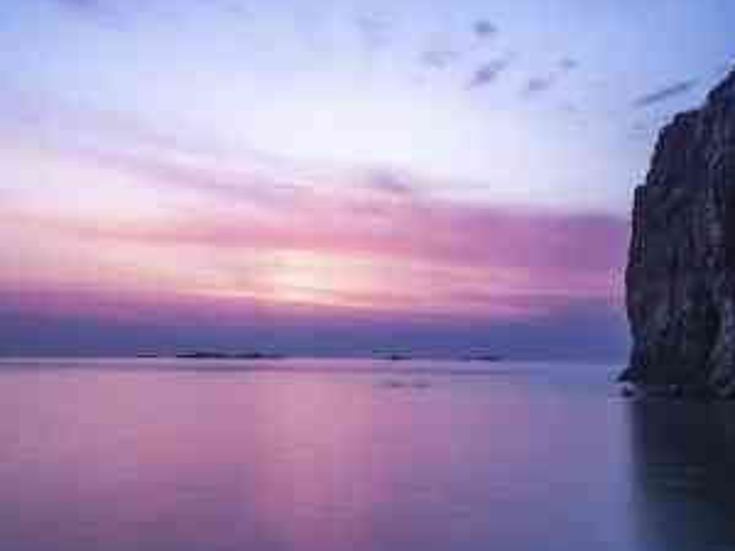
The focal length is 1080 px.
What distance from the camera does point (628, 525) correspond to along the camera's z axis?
28900 millimetres

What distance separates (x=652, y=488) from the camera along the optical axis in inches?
1447

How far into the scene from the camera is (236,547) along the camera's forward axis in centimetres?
2626

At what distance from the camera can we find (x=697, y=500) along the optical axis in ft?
110

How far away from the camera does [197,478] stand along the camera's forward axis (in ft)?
134
